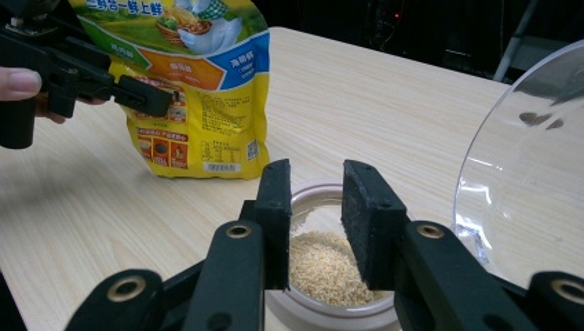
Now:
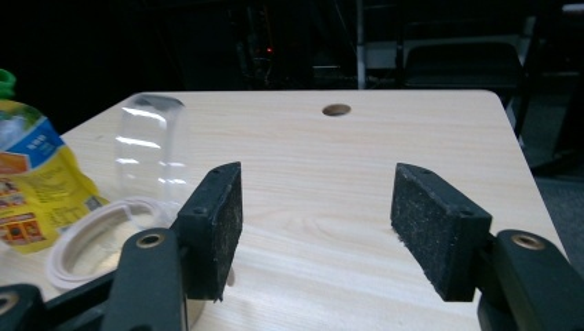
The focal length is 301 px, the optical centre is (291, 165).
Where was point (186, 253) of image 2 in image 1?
on the gripper
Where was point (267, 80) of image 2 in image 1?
[383, 49]
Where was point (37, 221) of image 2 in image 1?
[188, 146]
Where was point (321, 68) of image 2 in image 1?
[448, 51]
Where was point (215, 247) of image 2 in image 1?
on the gripper
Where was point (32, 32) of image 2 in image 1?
out of view
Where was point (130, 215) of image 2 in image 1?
hidden
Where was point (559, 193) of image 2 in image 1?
out of view
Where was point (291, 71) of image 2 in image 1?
[414, 45]
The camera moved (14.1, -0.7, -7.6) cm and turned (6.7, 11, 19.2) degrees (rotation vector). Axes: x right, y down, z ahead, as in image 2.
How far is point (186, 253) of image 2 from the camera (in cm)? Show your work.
In image 1: it moves with the camera, so can't triangulate
Depth by eye ≈ 6.9 cm
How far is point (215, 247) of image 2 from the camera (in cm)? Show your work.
In image 1: it moves with the camera, so can't triangulate
Depth by eye ≈ 7.1 cm
